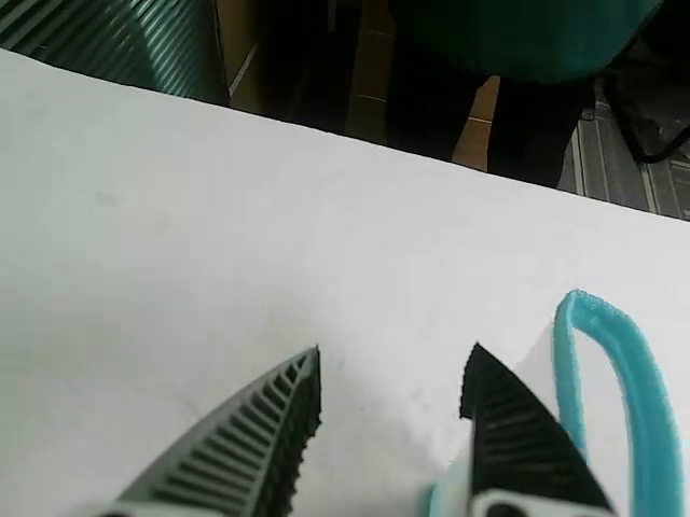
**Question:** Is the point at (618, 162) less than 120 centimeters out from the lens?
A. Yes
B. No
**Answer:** B.

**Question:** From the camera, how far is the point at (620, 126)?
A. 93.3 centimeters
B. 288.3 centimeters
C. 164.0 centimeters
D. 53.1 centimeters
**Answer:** C.

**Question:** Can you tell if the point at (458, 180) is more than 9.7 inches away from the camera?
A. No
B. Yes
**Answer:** B.

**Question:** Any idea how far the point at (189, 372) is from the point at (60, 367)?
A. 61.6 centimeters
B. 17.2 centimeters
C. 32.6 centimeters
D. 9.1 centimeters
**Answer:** D.

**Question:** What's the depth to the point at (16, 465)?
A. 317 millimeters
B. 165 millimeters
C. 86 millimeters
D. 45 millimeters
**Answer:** A.

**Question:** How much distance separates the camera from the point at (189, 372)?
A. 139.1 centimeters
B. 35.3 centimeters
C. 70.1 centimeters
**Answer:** B.

